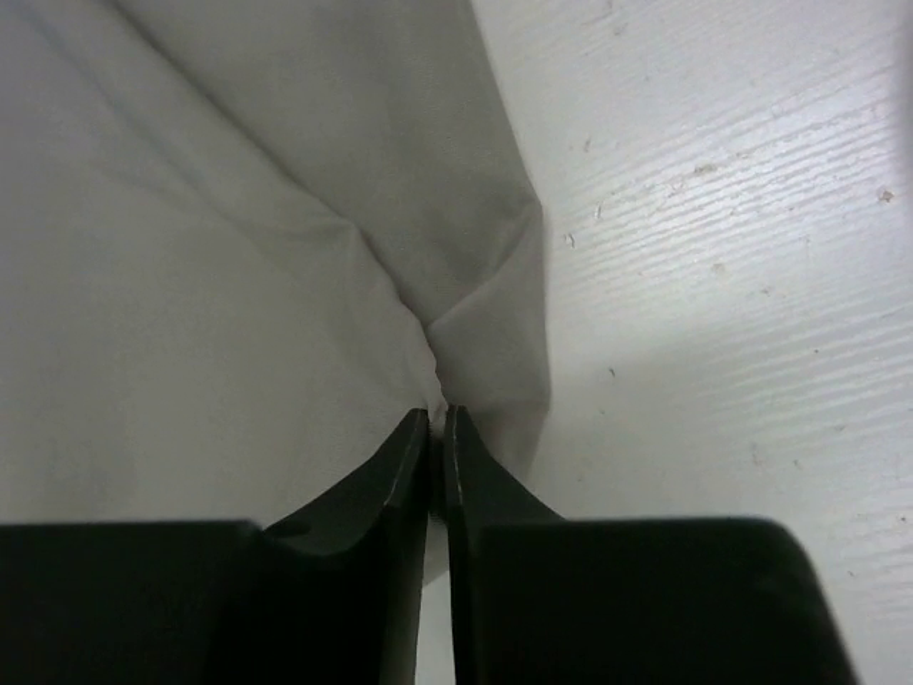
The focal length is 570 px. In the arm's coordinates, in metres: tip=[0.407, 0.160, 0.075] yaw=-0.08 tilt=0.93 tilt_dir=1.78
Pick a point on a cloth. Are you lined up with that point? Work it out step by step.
Cloth: pixel (271, 229)
Spot straight below the gripper: (488, 404)
Offset right in the picture ≈ -0.079 m
Offset up in the picture ≈ 0.063 m
Picture right, in the arm's axes = (cos(yaw), sin(yaw)) = (cos(-0.08), sin(-0.08)) = (0.997, -0.080)
Picture up, in the arm's axes = (-sin(yaw), cos(yaw)) = (0.080, 0.997)
Move = offset right · picture right + offset up · picture up = -0.079 · (0.997, -0.080) + 0.063 · (0.080, 0.997) = (-0.074, 0.069) m
Target = tip + move = (0.407, 0.160) + (-0.074, 0.069) = (0.333, 0.229) m
Length of the move = √((-0.074)² + 0.069²) = 0.101 m
Lined up (within 0.02 m)? 0.101 ≥ 0.02, so no
